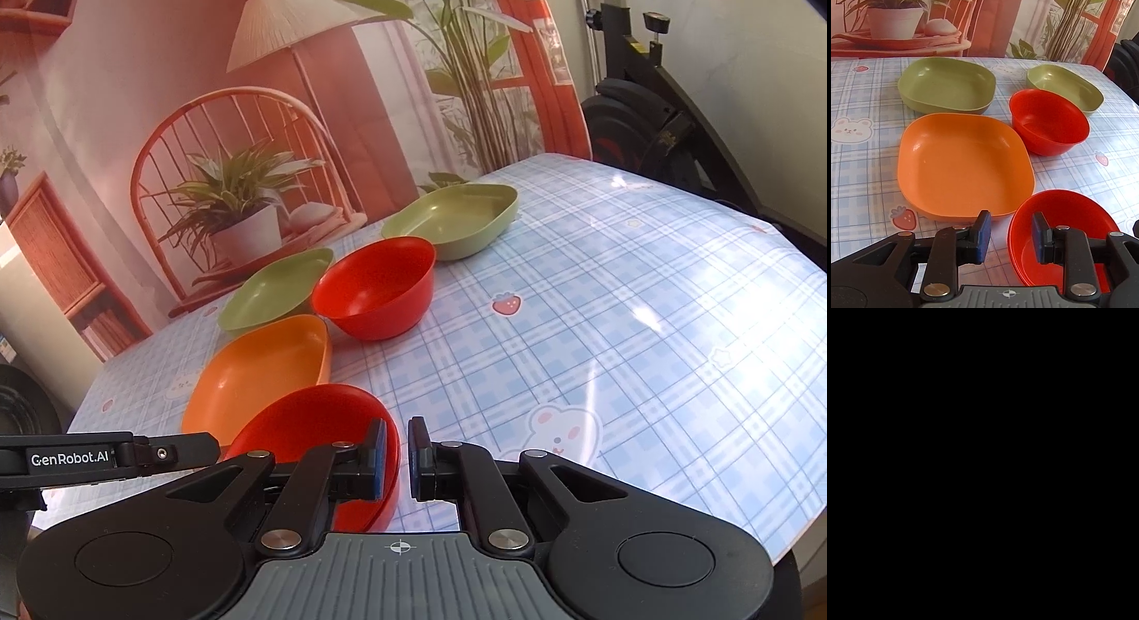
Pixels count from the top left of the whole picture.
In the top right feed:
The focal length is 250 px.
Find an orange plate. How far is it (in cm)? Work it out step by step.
Location: (964, 165)
Edge pixels: (897, 169), (1033, 169)
Apparent size = 1033 - 897 = 136 px
True size ~ 14.7 cm
Depth = focal length * true size / apparent size = 250 * 14.7 / 136 = 27.0 cm
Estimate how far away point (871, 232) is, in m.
0.208
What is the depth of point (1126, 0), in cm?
64.7
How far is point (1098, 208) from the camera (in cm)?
23.0
